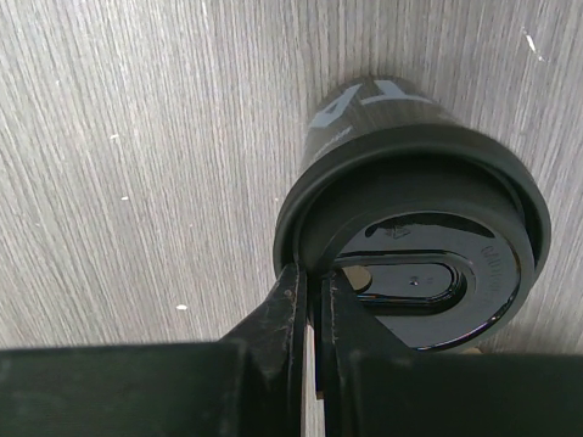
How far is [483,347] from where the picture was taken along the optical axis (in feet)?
1.094

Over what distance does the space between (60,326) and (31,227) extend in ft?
0.247

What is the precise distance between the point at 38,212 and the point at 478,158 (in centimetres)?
22.5

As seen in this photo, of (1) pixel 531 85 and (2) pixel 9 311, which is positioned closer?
(1) pixel 531 85

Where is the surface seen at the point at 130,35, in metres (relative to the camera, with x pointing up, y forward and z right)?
(0.079, 0.209, -0.069)

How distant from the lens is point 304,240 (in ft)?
0.467

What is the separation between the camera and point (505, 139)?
0.797 feet

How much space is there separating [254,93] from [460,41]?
0.099 m

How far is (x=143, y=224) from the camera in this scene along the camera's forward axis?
263 mm

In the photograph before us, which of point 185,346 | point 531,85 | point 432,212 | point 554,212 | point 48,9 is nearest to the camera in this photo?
point 185,346

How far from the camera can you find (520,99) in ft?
0.756

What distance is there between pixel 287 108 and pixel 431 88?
0.231 ft

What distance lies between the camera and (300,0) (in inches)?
7.99

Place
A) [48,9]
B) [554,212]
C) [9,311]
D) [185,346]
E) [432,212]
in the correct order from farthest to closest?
1. [9,311]
2. [554,212]
3. [48,9]
4. [432,212]
5. [185,346]

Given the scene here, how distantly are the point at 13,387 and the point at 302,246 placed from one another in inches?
4.43

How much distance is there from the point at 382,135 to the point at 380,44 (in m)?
0.102

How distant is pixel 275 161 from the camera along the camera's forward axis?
24.5 centimetres

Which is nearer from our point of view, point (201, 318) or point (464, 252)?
point (464, 252)

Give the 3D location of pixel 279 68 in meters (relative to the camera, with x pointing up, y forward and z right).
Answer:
(0.069, 0.219, -0.005)

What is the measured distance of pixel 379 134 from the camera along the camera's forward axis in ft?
0.430

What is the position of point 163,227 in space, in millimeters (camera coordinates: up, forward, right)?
(-5, 265, -69)

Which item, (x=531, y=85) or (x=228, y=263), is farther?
(x=228, y=263)

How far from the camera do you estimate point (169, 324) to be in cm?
30.6
